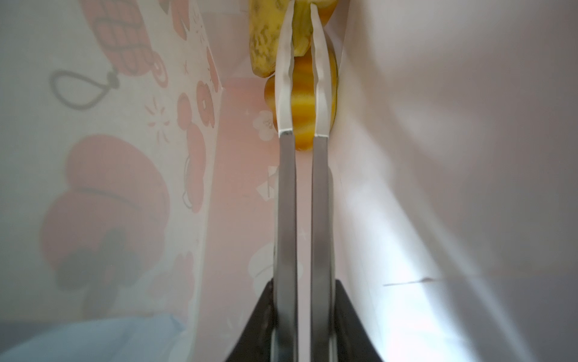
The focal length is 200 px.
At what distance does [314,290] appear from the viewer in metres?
0.077

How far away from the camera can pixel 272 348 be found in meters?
0.073

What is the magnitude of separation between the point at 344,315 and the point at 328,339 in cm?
1.3

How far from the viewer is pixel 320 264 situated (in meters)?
0.079

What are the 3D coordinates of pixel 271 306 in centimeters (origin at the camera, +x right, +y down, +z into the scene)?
(-1.1, 4.6, 7.6)

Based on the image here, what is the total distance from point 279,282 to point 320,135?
6.0 centimetres

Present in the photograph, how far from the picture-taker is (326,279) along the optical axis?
3.06 inches

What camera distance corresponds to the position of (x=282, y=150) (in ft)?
0.304

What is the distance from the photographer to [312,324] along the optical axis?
0.076 metres

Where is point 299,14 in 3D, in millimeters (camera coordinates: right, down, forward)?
(-2, -94, 127)

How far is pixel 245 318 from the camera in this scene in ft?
0.809

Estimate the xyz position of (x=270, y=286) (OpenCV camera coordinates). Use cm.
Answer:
(-1.3, 4.4, 8.5)

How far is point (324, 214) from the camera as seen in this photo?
3.26 inches

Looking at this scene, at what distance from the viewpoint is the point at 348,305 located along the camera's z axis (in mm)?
77
